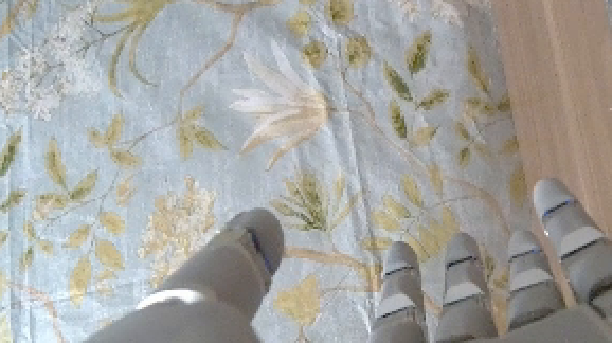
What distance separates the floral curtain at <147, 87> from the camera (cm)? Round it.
53 cm.
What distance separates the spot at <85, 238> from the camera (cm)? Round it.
49 cm.
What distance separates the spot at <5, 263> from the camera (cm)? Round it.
52 cm.
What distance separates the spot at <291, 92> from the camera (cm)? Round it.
49 cm.
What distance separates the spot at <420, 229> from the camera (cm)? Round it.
43 cm.
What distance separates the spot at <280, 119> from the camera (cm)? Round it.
49 cm.
